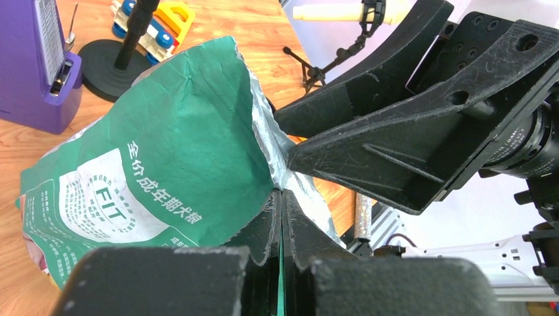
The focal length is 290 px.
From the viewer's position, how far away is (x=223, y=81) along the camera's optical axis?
0.135 meters

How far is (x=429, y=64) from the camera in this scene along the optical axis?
171 mm

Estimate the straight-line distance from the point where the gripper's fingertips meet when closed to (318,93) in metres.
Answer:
0.062

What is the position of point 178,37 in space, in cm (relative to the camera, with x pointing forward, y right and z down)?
(53.4, -19.9, -23.3)

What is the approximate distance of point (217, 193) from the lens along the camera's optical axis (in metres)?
0.154

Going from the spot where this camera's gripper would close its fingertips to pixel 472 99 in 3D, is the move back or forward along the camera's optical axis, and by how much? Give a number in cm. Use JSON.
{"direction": "back", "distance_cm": 2.9}

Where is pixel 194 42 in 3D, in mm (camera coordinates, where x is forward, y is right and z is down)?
(581, -186, -243)

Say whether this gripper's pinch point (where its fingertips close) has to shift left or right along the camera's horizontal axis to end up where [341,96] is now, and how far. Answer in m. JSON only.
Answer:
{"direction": "right", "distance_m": 0.035}

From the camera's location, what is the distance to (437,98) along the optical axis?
12.9 centimetres

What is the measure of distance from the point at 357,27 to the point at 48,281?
831 mm

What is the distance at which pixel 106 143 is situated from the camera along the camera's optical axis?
0.164 metres

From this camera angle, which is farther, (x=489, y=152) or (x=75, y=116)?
(x=75, y=116)

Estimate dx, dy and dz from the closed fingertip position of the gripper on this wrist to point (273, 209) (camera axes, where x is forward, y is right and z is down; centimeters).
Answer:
(-3.9, -0.3, 0.1)

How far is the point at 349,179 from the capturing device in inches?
5.83

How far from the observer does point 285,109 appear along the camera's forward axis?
6.41 inches

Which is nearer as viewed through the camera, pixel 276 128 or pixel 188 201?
pixel 276 128

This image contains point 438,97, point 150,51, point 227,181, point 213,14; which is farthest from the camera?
point 213,14

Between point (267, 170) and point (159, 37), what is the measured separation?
1.392 ft

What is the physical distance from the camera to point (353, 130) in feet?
0.434

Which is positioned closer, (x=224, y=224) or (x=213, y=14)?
(x=224, y=224)

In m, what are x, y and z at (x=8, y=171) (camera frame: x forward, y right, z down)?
(0.330, -0.323, 0.013)

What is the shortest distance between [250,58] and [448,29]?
567mm

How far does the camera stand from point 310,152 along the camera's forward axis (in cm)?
13.3

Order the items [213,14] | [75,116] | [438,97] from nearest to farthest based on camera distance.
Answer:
[438,97] < [75,116] < [213,14]

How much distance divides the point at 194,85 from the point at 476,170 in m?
0.154

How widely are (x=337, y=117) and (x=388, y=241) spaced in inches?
27.76

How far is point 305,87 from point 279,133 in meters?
0.658
